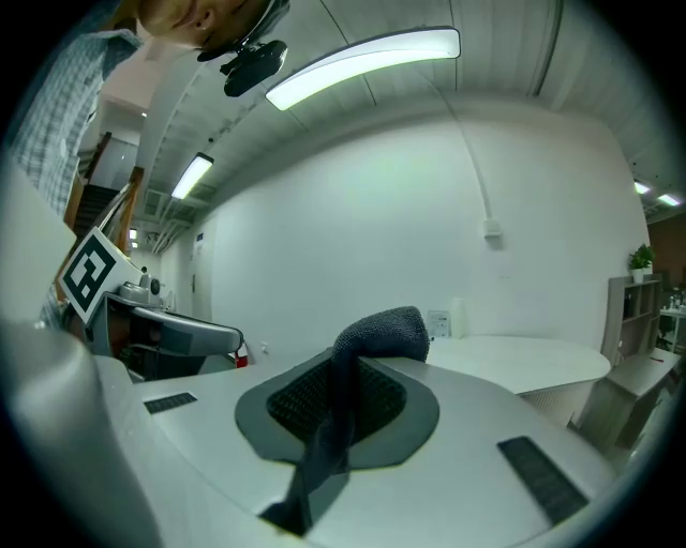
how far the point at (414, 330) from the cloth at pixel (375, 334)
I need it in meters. 0.026 meters
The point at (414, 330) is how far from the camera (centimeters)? 9.3 centimeters
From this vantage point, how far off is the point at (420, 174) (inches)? 33.8 inches
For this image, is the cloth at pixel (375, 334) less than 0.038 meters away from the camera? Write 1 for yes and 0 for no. 0
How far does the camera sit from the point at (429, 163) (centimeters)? 83.2 centimeters
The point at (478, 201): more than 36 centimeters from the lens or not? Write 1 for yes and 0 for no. 1
